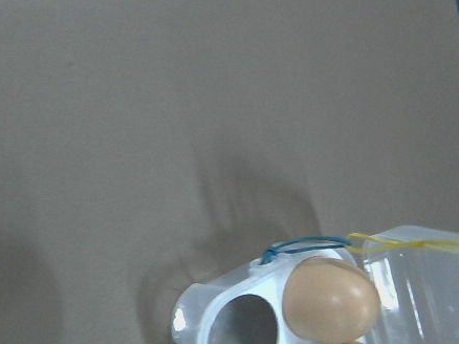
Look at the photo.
is the egg near (331, 306) thinner than 2.5in across
Answer: yes
